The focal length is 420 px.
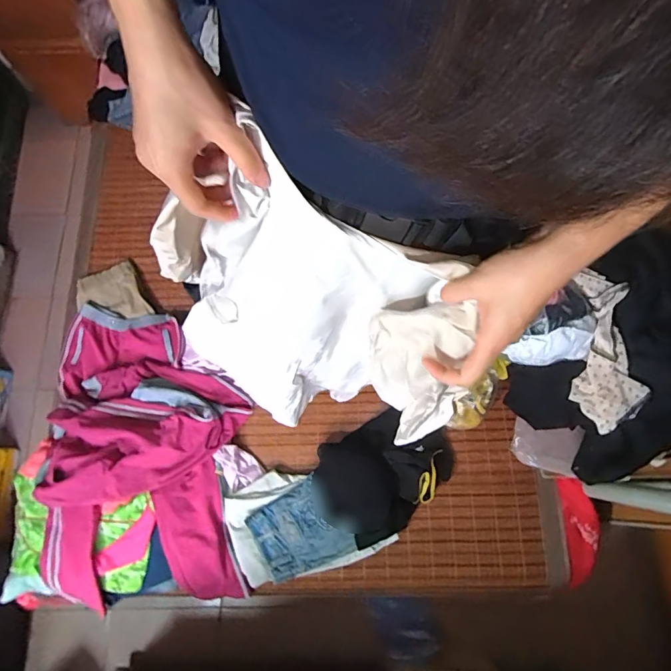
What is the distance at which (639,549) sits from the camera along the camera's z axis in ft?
5.020

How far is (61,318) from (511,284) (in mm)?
1948

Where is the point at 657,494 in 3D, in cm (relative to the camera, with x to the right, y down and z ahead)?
(85.8, 42.3, 113.1)

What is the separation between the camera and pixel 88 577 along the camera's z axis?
1.041 m

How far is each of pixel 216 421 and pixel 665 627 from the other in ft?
5.122

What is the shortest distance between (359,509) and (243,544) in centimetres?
31.7

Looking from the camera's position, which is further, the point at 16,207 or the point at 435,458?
the point at 16,207

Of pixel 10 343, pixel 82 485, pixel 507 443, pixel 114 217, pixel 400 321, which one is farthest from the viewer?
pixel 10 343

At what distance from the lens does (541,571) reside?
1.098m

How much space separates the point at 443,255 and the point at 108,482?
1.052 m

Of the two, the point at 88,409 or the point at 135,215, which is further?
the point at 135,215

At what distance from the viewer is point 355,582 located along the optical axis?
1.110 metres

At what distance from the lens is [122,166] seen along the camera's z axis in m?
1.464

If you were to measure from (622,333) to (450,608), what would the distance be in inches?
45.06

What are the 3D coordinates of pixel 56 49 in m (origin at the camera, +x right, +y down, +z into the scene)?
(-1.109, -1.138, 1.689)

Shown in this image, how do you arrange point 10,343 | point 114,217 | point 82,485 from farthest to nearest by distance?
point 10,343
point 114,217
point 82,485

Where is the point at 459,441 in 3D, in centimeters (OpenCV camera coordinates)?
(35.1, 29.8, 119.9)

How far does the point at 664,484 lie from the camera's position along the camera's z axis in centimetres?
113.3

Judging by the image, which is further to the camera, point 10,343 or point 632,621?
point 10,343

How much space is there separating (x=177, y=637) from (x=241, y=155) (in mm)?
1664

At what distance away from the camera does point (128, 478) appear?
1.070 m

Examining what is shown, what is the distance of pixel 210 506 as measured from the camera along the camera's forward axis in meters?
1.143

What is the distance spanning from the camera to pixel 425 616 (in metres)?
1.457
